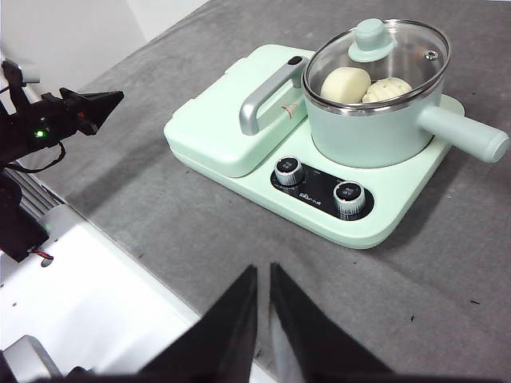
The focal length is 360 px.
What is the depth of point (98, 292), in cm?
46.9
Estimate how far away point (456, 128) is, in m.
0.35
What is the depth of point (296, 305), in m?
0.09
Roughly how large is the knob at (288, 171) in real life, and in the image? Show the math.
Physical size ≈ 3.7 cm
Opposite edges: (284, 157), (293, 184)
Size in pixels = √((293 − 284)² + (184 − 157)²) = 28 px
